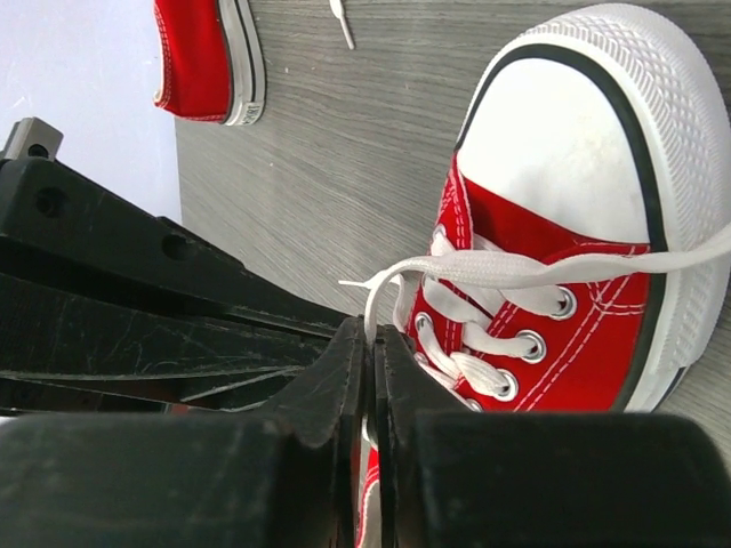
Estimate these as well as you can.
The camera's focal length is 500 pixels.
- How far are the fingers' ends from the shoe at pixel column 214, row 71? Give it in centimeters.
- About 26.3 cm straight-line.
